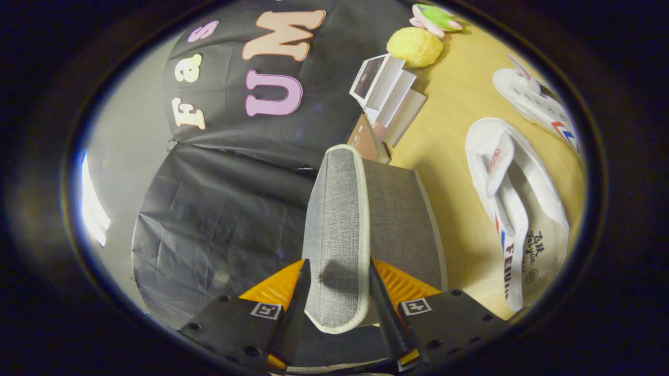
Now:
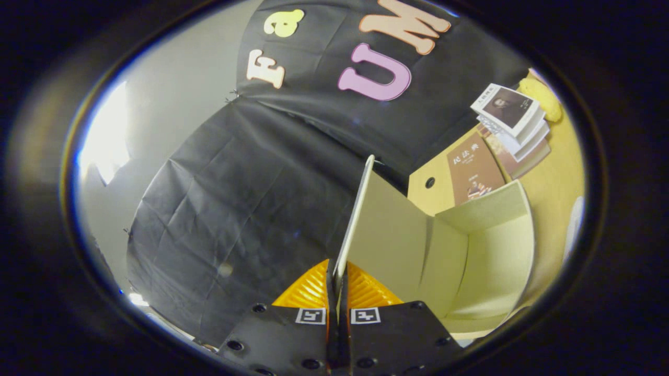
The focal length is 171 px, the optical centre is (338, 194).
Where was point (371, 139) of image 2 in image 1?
[292, 151]
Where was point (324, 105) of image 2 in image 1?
[242, 134]
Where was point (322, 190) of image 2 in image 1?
[261, 208]
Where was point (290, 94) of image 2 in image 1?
[215, 131]
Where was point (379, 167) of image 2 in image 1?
[309, 173]
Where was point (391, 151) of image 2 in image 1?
[311, 156]
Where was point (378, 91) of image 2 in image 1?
[280, 107]
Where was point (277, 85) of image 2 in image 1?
[202, 127]
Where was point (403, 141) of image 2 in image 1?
[318, 145]
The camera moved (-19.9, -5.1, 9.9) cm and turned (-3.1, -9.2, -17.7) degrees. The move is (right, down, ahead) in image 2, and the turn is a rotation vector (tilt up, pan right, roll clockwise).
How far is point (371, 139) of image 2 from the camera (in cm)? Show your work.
Match in image 1: (292, 151)
Lens distortion: too large to triangulate
Estimated depth ≈ 87.5 cm
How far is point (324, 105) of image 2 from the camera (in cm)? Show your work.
Match in image 1: (242, 134)
Lens distortion: too large to triangulate
Estimated depth ≈ 79.7 cm
